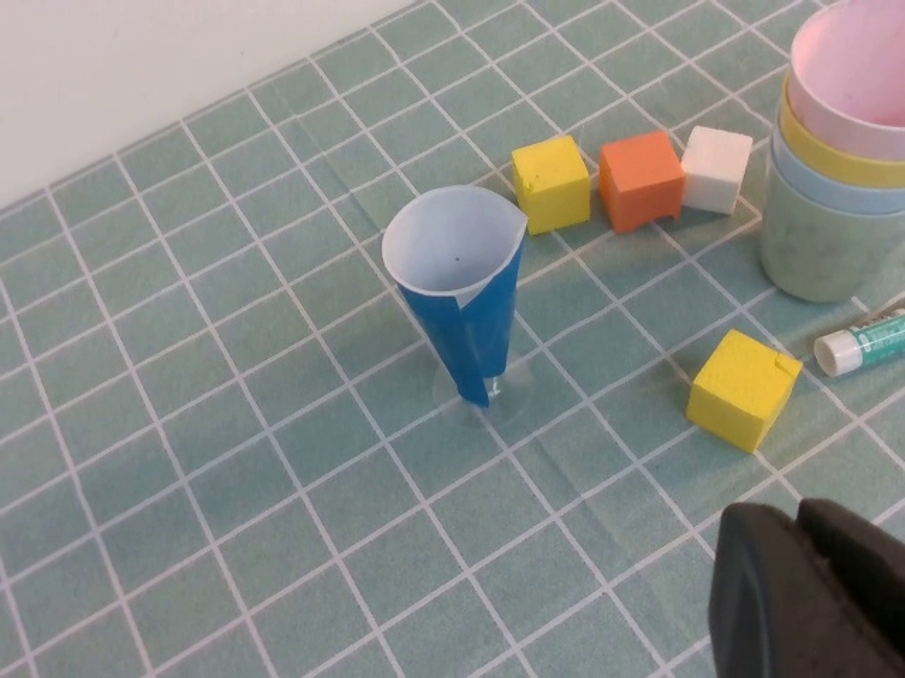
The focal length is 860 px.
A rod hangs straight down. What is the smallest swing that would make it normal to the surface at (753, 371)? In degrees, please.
0°.
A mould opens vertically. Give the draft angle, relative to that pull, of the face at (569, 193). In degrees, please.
2°.
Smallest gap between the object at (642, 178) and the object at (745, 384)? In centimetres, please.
9.6 centimetres.
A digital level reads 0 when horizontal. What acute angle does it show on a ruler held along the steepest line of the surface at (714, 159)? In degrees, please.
1°.
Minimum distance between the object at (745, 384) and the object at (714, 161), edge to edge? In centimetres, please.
9.9 centimetres.
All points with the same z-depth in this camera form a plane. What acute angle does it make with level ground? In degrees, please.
33°.
